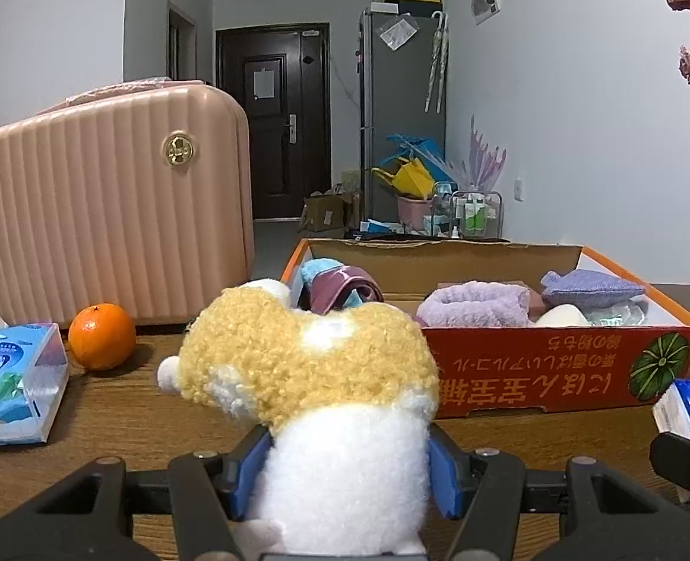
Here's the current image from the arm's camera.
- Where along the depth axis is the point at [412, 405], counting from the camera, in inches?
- 5.2 inches.
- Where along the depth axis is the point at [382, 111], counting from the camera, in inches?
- 109.7 inches.
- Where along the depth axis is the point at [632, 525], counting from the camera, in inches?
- 2.3 inches.
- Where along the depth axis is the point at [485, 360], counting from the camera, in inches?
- 10.6 inches.
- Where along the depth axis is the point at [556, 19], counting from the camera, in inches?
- 49.7 inches.
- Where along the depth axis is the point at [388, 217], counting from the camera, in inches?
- 118.9 inches.
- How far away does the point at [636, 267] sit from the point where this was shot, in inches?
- Close to 39.7 inches.
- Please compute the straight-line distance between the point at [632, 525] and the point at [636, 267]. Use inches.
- Looks like 47.3 inches.
